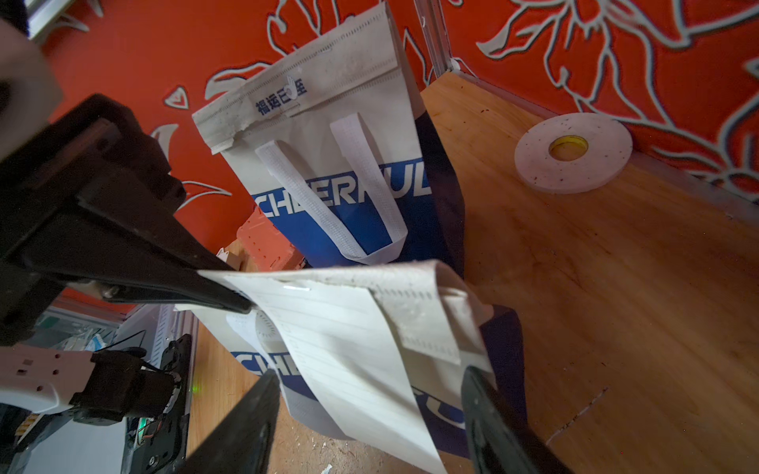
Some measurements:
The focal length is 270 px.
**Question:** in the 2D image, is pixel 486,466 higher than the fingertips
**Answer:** no

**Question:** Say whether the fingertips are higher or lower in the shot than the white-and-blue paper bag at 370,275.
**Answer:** lower

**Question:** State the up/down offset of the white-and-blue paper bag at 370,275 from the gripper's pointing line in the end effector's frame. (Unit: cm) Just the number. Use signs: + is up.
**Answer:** 4.3

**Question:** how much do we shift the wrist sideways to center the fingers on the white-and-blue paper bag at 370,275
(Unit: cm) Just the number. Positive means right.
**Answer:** -0.1

